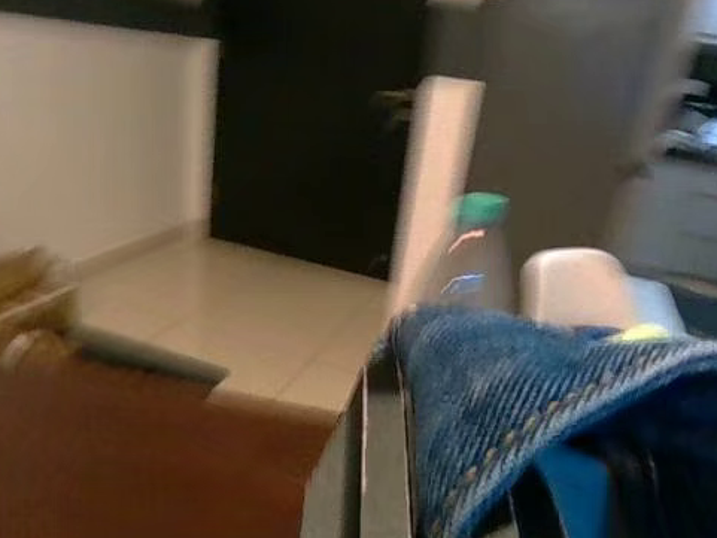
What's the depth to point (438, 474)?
approximately 6.6 cm

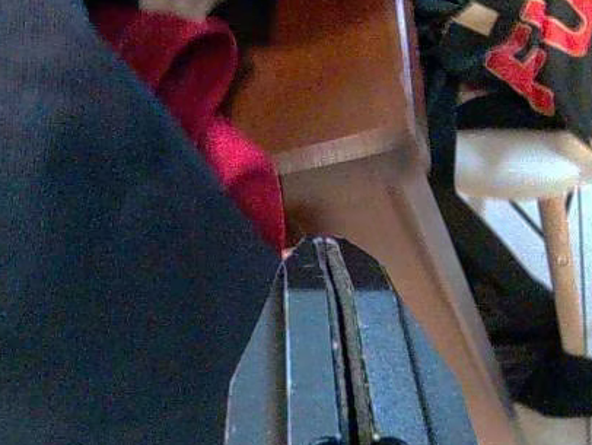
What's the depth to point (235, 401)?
approximately 7.4 cm

